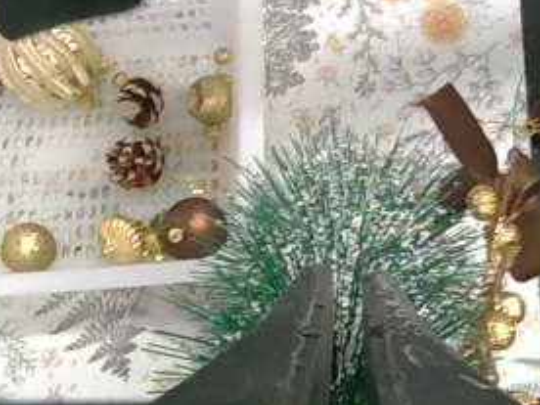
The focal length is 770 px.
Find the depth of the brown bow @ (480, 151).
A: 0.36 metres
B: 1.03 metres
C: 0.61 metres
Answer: A
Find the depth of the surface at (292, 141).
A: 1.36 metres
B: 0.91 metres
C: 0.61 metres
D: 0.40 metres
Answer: C
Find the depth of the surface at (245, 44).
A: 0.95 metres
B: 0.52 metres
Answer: B
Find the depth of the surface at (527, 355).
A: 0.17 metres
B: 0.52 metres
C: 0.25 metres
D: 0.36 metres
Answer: B
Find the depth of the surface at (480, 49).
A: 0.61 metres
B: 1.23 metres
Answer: A
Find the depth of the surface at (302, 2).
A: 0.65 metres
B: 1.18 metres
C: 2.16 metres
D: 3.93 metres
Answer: A
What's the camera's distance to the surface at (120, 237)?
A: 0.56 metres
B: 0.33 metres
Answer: A
